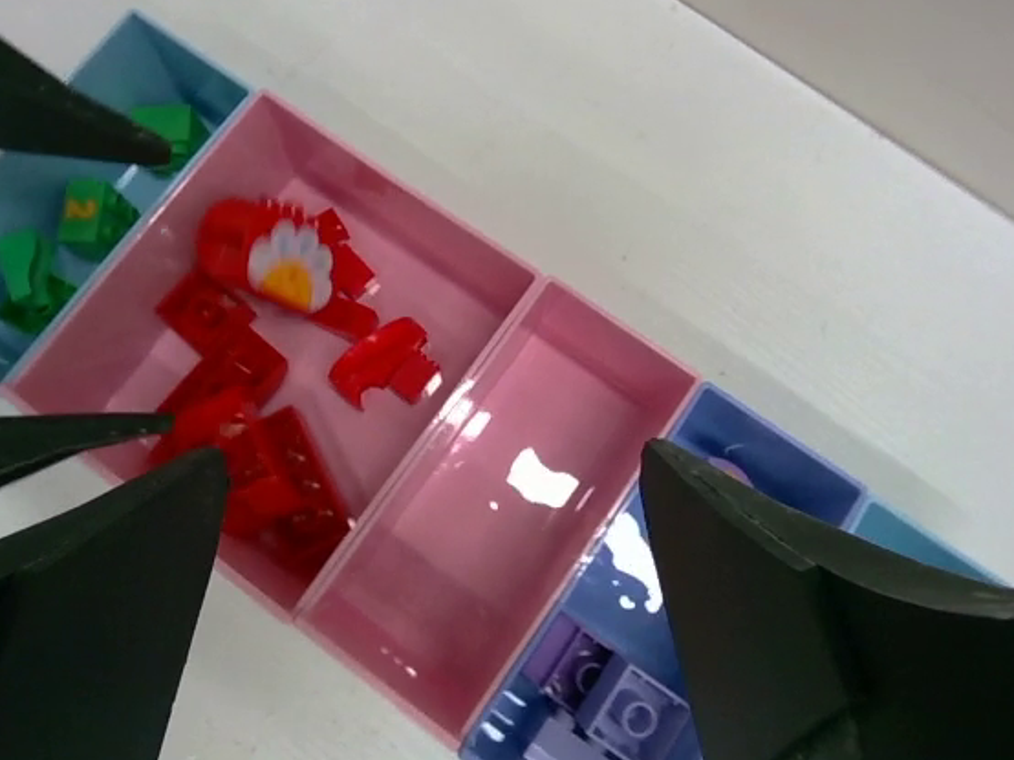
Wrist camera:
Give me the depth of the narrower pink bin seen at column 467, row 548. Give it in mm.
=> approximately 334 mm
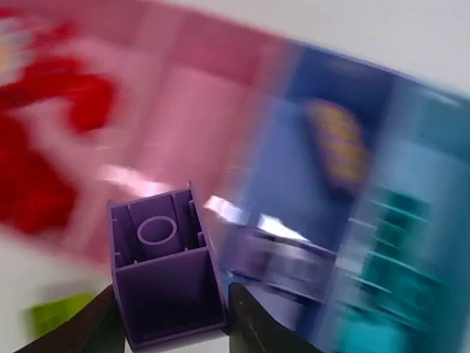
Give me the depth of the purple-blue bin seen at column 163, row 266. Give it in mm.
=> approximately 133 mm
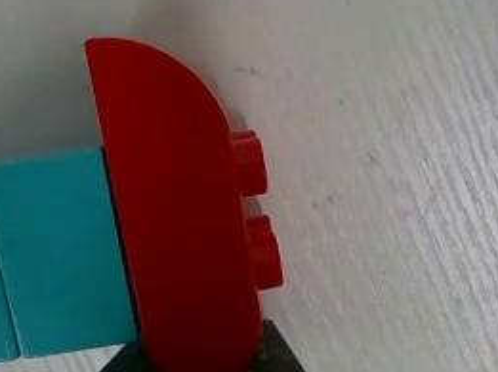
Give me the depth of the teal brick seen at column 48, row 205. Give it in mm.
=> approximately 122 mm
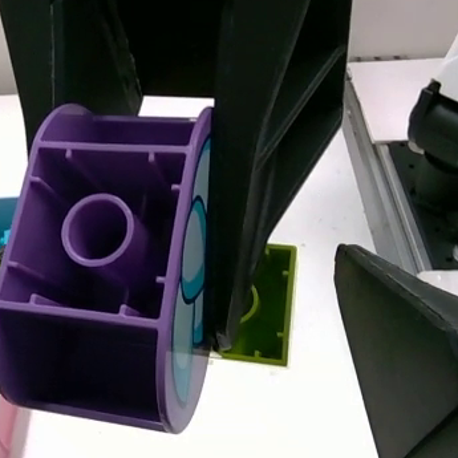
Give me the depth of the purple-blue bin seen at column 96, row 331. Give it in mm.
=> approximately 95 mm
